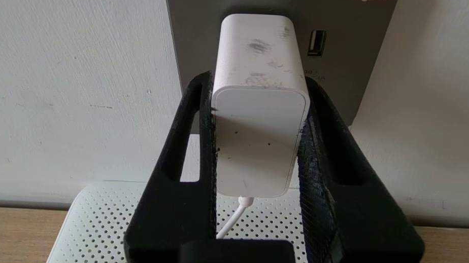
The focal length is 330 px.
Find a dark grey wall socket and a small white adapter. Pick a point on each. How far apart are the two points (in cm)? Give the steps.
Dark grey wall socket: at (337, 4), depth ≈ 12.5 cm
Small white adapter: at (261, 97), depth ≈ 10.2 cm
Difference in the image plane ≈ 4.8 cm
Depth difference = 12.5 − 10.2 = 2.3 cm
Total distance = √(difference in the image plane² + depth difference²) = √(4.8² + 2.3²) = 5.3 cm
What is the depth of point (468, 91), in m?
0.160
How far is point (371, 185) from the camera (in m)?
0.080
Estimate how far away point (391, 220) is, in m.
0.072
